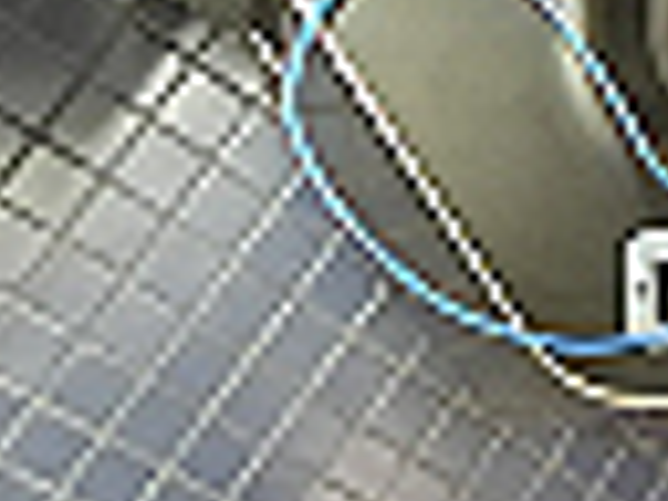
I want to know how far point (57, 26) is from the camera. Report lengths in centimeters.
The camera is 66.4 cm from point (57, 26).
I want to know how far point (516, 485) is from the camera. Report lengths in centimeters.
The camera is 74.4 cm from point (516, 485).
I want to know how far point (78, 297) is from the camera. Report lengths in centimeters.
The camera is 69.1 cm from point (78, 297).
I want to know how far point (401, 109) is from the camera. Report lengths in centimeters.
The camera is 38.0 cm from point (401, 109).
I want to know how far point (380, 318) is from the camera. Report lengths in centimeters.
The camera is 71.5 cm from point (380, 318).
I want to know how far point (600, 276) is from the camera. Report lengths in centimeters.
The camera is 39.1 cm from point (600, 276).
